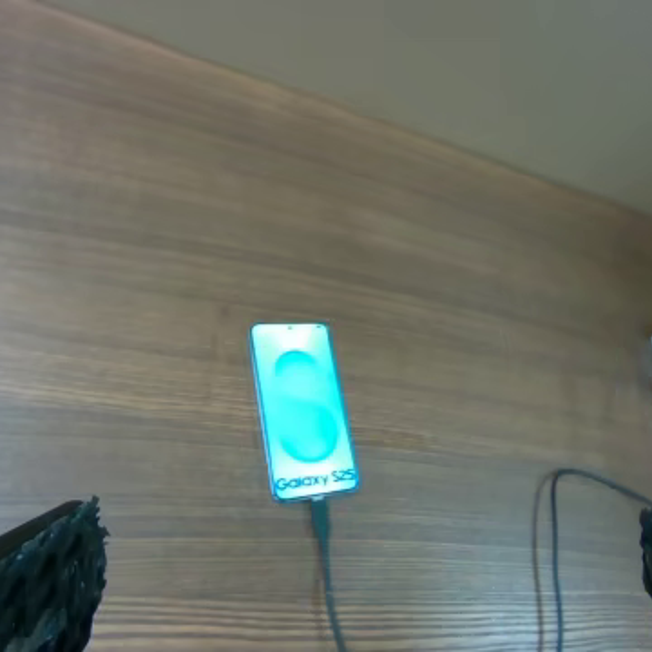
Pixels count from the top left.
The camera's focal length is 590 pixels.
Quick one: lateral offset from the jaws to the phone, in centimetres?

Maybe 5.9 cm left.

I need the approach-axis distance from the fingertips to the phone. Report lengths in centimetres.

Around 29.5 cm to go.

